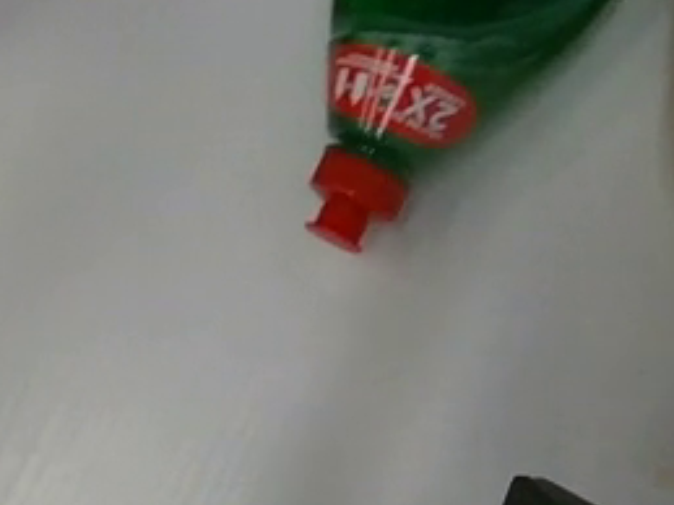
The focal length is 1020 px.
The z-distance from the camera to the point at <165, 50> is 38 cm.
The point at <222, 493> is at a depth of 34 cm.
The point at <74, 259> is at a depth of 37 cm.
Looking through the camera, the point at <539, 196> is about 35 cm away.
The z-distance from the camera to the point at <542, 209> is 35 cm.
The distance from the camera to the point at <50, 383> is 36 cm.
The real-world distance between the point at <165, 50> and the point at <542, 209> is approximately 15 cm.
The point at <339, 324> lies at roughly 35 cm from the camera.
